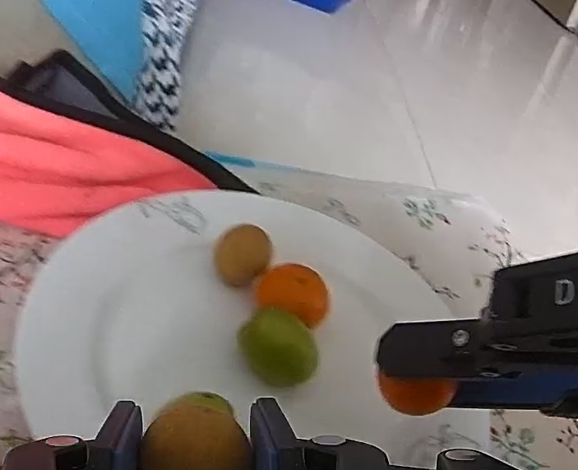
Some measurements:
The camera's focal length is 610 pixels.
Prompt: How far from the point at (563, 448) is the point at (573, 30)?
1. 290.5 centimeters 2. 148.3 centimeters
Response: 1

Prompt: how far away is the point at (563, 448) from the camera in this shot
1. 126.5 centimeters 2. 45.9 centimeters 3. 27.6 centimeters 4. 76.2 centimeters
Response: 3

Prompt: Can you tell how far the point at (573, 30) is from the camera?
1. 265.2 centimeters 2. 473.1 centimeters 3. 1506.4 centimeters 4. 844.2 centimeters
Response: 1

